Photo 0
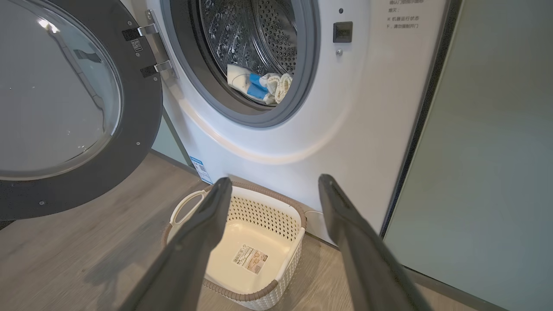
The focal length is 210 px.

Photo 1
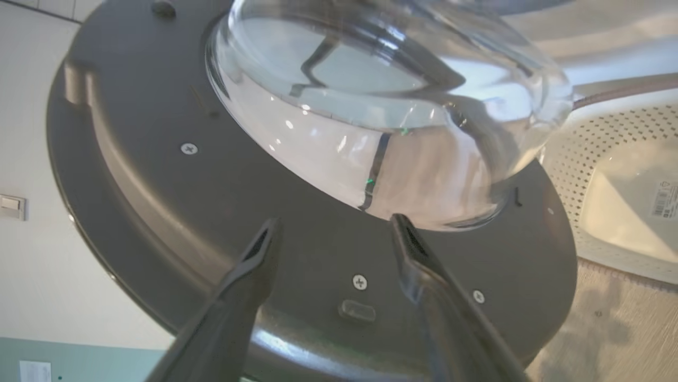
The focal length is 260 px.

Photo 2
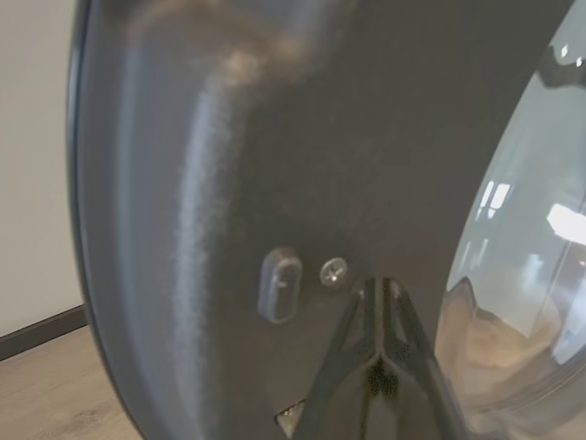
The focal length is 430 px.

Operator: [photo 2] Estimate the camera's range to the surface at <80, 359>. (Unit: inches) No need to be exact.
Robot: Its depth is about 33 inches.
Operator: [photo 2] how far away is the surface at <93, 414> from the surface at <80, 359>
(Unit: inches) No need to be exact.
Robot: I'd say 5 inches.
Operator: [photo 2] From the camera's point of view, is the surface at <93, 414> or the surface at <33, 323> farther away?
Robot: The surface at <33, 323> is deeper.
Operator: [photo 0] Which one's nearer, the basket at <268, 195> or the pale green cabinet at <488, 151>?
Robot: The pale green cabinet is nearer.
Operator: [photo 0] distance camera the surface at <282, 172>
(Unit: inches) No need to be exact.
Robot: About 17 inches.
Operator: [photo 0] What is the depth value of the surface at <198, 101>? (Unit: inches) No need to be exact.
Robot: Around 20 inches.
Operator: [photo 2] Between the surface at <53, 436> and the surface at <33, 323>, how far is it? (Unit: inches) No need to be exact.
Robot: Estimated: 11 inches.
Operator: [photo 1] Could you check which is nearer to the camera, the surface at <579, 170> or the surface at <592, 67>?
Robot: The surface at <592, 67> is closer.
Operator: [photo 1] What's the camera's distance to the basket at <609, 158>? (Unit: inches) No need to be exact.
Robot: I'd say 16 inches.
